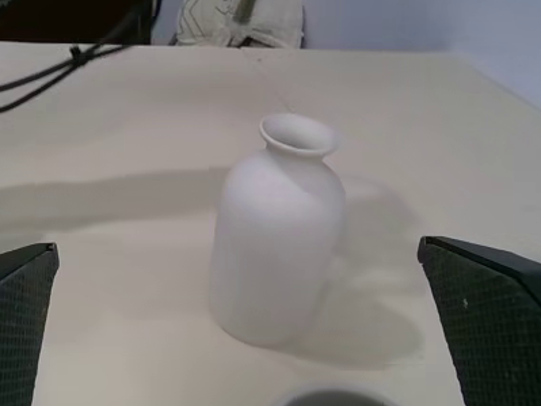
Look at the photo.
Input: For my depth test, please say which of the surface at [494, 254] and the surface at [288, 274] is the farther object.
Output: The surface at [288, 274]
Input: Depth of the surface at [316, 234] from the viewer?
Output: 304mm
Input: Which one's nearer, the surface at [285, 340] or the surface at [499, 323]?
Output: The surface at [499, 323]
Input: Which is nearer in depth, the surface at [351, 307] or the surface at [530, 348]?
Output: The surface at [530, 348]
Input: How distant is the surface at [530, 348] from the surface at [285, 340]?
Output: 282mm
